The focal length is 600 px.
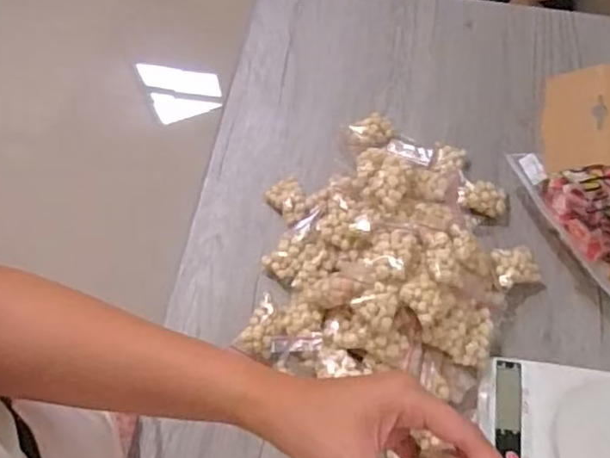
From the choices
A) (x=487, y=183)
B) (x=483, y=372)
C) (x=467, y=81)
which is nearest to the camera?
(x=483, y=372)

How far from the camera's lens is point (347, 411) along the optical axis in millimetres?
355

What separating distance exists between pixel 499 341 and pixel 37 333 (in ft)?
1.438

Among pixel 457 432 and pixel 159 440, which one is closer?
pixel 457 432

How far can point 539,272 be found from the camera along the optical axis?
2.085ft

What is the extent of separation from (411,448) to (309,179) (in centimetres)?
35.1

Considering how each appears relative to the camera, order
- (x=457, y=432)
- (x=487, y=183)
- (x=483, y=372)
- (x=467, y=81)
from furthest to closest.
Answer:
(x=467, y=81)
(x=487, y=183)
(x=483, y=372)
(x=457, y=432)

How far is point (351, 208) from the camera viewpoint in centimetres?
63.5

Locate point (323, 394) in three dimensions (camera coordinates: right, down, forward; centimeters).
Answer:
(1.2, 9.0, 36.3)

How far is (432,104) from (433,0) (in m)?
0.164

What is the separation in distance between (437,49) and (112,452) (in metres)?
0.581

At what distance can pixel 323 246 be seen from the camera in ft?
2.093

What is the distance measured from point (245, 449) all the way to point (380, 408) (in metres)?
0.296

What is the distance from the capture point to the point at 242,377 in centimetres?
37.3

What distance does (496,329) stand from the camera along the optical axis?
617 millimetres

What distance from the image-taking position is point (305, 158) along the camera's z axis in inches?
27.61

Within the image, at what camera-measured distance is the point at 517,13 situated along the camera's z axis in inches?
29.85

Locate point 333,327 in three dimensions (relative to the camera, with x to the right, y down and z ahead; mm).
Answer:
(29, 89, 598)

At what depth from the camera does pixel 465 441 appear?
342 millimetres

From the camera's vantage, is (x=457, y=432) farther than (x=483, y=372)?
No

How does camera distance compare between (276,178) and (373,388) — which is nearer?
(373,388)

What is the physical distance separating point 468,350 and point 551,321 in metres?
0.112

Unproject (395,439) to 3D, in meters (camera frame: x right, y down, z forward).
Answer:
(0.057, 0.125, 0.394)
